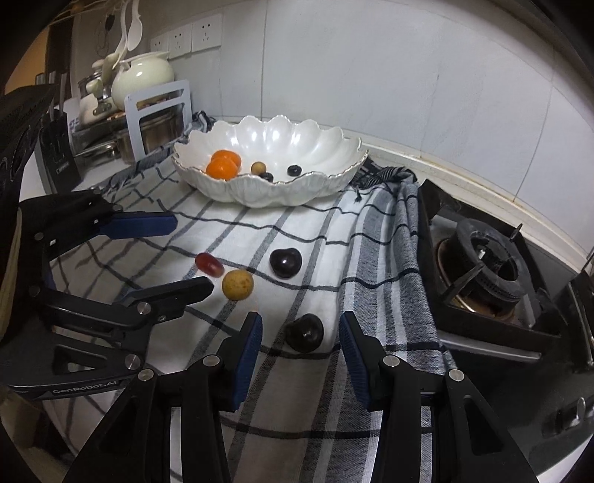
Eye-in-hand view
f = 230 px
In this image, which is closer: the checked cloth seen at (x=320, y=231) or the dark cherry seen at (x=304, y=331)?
dark cherry
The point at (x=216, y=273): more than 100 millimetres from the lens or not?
Yes.
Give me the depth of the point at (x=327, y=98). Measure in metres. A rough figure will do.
0.36
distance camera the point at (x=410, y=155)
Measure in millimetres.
378
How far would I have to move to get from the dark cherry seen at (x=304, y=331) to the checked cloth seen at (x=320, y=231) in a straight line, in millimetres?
133
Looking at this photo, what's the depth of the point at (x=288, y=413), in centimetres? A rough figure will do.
13
